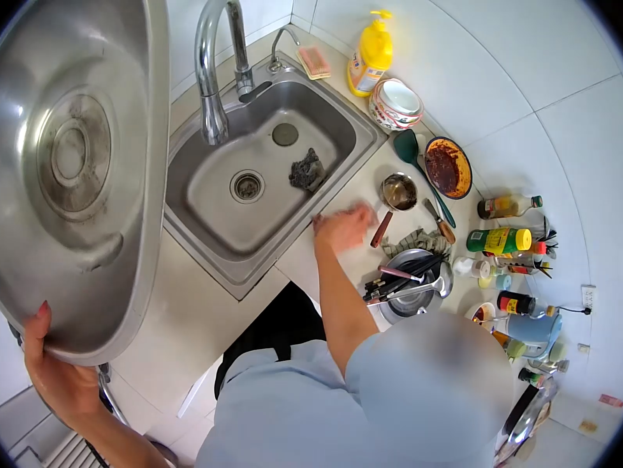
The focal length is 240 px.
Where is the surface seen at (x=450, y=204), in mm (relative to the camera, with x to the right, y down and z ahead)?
(419, -89, 632)

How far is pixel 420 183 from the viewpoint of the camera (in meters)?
0.62

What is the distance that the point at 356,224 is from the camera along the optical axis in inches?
21.66

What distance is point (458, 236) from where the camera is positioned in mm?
630

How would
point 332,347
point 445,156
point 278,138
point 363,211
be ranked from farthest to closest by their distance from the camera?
point 278,138 → point 445,156 → point 363,211 → point 332,347

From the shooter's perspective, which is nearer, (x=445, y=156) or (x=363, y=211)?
(x=363, y=211)

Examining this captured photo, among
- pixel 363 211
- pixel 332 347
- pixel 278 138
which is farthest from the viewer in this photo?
pixel 278 138

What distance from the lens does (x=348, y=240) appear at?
1.815ft

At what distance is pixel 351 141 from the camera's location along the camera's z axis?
65.3cm

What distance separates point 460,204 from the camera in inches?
25.24

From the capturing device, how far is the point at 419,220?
0.63 meters

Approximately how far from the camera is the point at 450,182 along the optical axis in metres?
0.61

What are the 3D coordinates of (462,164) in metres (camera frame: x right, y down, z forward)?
(0.464, -0.213, 0.605)

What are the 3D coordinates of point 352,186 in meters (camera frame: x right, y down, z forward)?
(0.102, -0.119, 0.589)

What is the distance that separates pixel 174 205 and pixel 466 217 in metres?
0.90

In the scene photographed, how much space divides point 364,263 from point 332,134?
16.04 inches

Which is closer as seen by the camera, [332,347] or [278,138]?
[332,347]

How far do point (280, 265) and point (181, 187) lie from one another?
1.439ft

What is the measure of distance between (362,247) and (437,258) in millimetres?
209

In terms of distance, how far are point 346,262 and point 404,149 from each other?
0.34 m

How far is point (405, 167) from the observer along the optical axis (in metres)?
0.61

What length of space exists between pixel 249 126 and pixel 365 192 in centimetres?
44.6
